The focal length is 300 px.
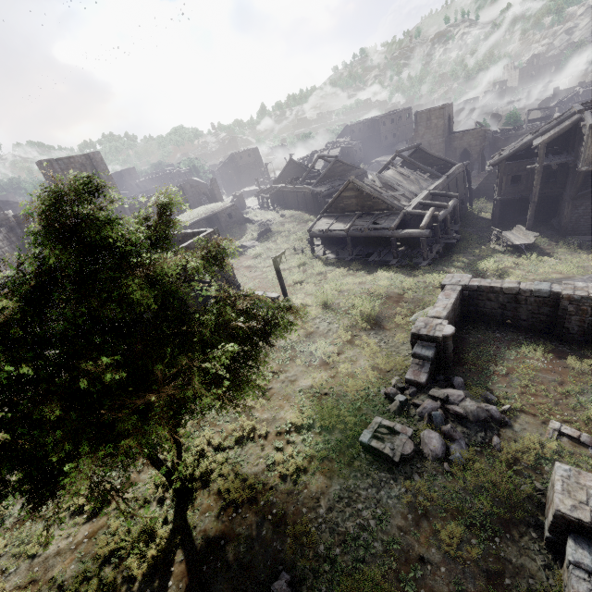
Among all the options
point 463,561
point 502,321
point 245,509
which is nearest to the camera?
point 463,561

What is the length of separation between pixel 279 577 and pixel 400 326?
12549 mm

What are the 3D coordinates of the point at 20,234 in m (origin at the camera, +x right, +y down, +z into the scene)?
(-25.87, -5.78, 27.83)

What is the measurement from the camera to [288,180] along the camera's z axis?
5003cm

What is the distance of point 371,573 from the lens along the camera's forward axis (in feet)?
23.8

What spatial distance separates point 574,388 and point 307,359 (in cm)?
1081

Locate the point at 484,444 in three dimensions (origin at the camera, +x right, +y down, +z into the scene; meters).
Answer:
(6.34, 5.00, 9.98)

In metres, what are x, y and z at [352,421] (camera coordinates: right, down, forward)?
(2.19, 4.83, 11.40)

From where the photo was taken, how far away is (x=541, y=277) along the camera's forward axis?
19.2m

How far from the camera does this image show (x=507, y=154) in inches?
1012

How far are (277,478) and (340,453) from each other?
7.67 ft

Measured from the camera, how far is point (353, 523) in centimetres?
845

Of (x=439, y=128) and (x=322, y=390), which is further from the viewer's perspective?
(x=439, y=128)

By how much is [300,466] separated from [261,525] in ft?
6.75

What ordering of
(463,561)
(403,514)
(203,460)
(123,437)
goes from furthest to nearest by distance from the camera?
(203,460) → (403,514) → (463,561) → (123,437)

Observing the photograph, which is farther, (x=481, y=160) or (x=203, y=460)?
(x=481, y=160)

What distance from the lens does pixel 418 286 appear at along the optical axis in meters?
20.1

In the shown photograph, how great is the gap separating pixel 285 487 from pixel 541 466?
7.96 m

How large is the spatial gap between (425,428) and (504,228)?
26.6 m

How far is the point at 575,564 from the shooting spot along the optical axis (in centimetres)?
620

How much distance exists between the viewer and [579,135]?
21.2 meters

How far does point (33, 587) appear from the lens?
8.21 metres

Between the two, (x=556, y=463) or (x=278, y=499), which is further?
(x=278, y=499)
